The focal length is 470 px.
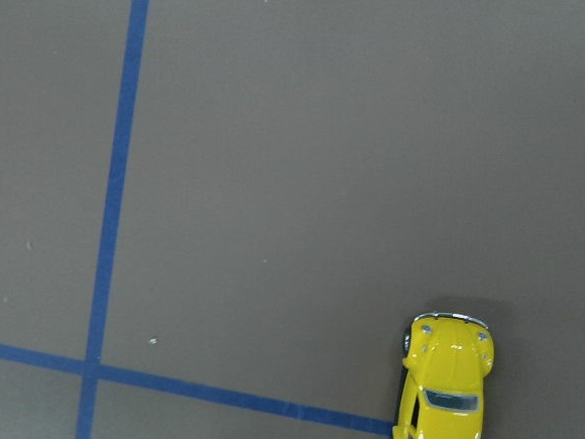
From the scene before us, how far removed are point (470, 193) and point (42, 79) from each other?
0.264 m

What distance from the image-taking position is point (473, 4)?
10.38 inches

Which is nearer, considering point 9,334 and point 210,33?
point 210,33

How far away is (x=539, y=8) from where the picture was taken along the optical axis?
262mm

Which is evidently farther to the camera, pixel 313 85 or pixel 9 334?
pixel 9 334

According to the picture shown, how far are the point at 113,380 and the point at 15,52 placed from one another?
21.2cm

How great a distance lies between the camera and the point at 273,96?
0.275 meters

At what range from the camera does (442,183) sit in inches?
10.90

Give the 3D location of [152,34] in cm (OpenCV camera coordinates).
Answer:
(-8.2, -10.8, 27.5)

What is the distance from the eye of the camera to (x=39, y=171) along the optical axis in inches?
11.34

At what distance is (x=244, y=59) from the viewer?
274mm

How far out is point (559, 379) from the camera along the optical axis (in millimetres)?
288

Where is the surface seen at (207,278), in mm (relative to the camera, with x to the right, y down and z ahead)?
(-53, 36, 291)

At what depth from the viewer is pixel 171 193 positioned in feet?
0.937

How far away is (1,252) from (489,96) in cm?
31.3

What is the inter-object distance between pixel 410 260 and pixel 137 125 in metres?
0.183

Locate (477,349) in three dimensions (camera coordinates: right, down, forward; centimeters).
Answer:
(10.4, 7.3, 26.2)

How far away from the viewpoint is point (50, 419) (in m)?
0.308

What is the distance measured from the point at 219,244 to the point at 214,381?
8.9cm

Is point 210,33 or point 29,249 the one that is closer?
point 210,33

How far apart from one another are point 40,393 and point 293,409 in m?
0.166
